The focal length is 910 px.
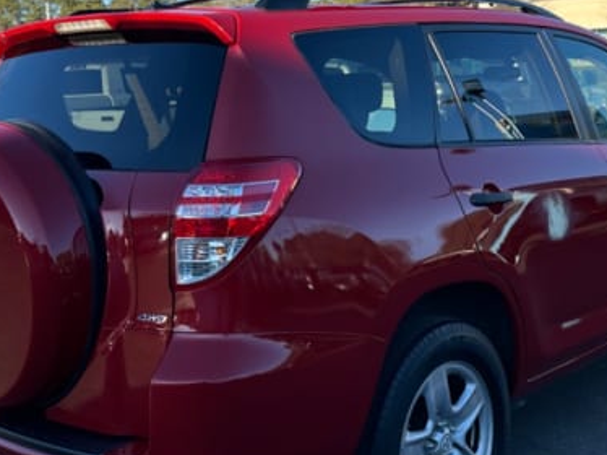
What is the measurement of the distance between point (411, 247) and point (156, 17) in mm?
1057

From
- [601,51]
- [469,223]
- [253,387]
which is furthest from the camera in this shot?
[601,51]

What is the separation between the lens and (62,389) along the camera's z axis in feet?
8.88

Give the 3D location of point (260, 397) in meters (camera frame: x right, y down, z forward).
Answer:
(-0.11, 0.45, 2.47)

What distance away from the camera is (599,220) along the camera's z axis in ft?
11.9

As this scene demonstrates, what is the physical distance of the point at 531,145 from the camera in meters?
3.39

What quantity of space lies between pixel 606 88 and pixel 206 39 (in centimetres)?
217

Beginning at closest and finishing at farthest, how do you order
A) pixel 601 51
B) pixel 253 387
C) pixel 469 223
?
pixel 253 387 → pixel 469 223 → pixel 601 51

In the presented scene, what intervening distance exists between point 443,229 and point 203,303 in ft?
2.79

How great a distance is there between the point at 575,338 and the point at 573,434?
664 millimetres

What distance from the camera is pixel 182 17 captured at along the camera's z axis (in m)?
2.72

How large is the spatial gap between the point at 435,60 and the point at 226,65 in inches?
35.6

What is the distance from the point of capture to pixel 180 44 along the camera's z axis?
9.06 feet

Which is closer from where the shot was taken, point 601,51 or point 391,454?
point 391,454

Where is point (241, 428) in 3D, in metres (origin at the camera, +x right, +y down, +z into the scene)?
(-0.16, 0.53, 2.46)

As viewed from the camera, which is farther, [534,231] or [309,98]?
[534,231]

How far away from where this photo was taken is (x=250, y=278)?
96.2 inches

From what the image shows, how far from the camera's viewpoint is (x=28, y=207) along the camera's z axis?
2.60m

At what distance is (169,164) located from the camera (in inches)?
101

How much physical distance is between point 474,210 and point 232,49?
0.97 meters

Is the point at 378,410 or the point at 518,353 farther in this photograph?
the point at 518,353

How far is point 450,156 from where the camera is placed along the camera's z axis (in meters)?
3.01

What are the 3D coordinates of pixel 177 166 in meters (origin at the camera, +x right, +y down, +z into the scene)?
(-0.35, -0.17, 2.54)
